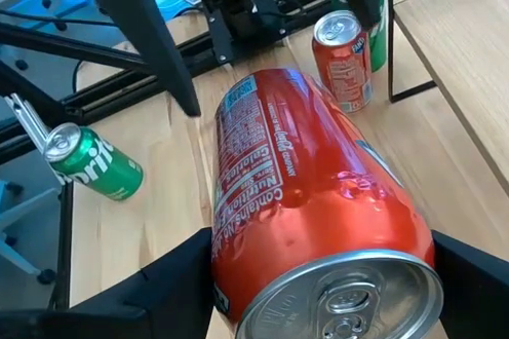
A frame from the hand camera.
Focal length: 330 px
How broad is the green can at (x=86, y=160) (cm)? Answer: approximately 6.1 cm
